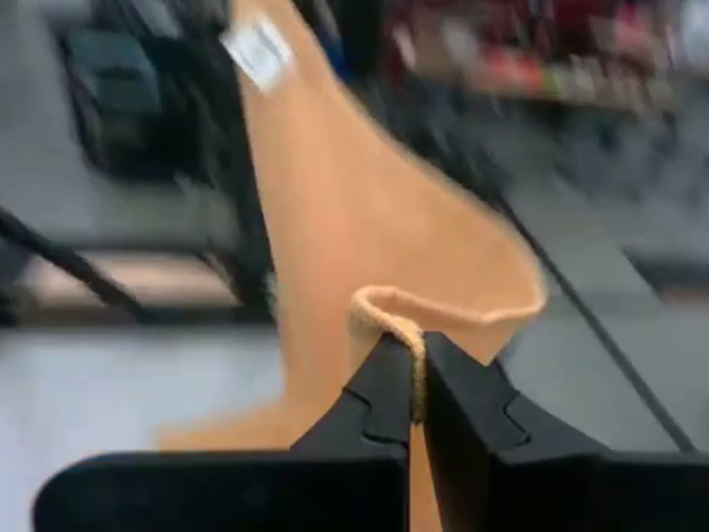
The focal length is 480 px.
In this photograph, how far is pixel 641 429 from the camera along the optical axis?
177.6 centimetres

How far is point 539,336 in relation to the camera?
2163 mm

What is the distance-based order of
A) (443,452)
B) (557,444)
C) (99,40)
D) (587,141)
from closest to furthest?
(557,444) < (443,452) < (99,40) < (587,141)

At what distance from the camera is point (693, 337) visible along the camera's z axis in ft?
7.420

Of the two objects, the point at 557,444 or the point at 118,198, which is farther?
the point at 118,198

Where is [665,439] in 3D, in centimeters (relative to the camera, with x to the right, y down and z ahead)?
(118.2, 66.0, 174.7)

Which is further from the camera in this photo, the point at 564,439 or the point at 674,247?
the point at 674,247

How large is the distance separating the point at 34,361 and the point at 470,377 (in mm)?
760

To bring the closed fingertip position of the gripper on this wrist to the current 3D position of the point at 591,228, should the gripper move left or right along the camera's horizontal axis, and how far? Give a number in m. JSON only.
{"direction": "right", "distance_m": 1.554}

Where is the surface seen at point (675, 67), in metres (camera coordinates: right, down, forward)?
(2.170, -1.342, 3.117)

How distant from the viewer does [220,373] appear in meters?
0.693

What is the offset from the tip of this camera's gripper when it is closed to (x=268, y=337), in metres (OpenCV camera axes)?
(-0.151, 0.094, 0.651)

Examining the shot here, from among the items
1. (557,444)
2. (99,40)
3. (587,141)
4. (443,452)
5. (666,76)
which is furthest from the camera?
(587,141)

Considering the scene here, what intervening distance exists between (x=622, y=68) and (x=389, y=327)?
12.603 feet

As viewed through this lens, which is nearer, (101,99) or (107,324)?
(107,324)

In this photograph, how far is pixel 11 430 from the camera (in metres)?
0.585

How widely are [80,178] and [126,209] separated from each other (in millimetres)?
475

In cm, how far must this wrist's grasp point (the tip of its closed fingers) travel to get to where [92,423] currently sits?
62.7

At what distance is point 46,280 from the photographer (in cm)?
78.6

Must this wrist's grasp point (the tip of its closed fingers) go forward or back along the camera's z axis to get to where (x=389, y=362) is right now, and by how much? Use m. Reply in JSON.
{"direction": "back", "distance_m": 0.022}

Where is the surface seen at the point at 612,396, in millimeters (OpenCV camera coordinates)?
(1054, 534, 1895)

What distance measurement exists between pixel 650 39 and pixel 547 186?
1.154m

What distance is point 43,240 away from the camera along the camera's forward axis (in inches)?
25.61

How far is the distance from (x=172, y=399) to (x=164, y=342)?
0.114 meters

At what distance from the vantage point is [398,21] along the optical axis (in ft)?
10.020

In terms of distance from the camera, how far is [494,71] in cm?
288.0

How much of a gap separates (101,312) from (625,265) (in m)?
2.828
